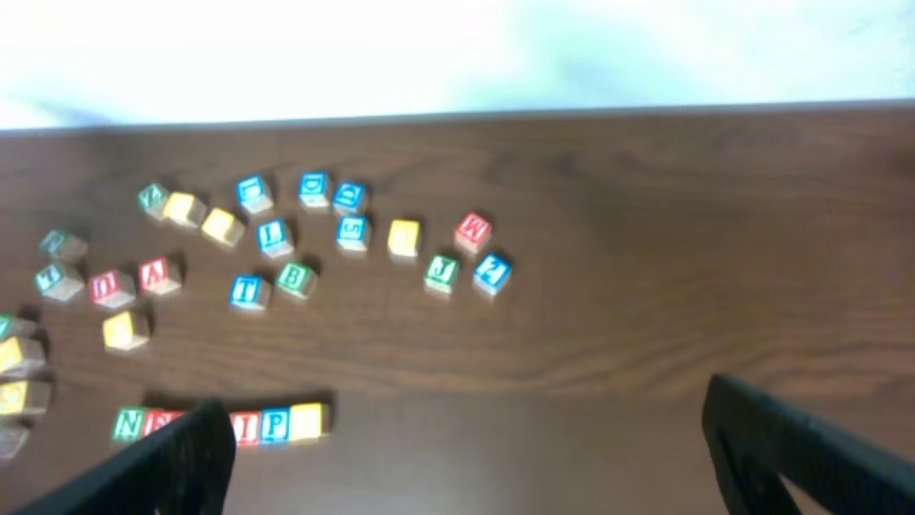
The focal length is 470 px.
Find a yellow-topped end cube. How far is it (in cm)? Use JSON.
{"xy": [405, 228], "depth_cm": 51.9}
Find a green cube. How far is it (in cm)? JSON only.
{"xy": [443, 266], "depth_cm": 49.9}
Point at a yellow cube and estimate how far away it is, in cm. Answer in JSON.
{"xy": [223, 229], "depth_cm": 53.4}
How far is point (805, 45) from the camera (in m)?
0.505
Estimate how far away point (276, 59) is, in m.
0.530
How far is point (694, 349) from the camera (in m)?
0.481
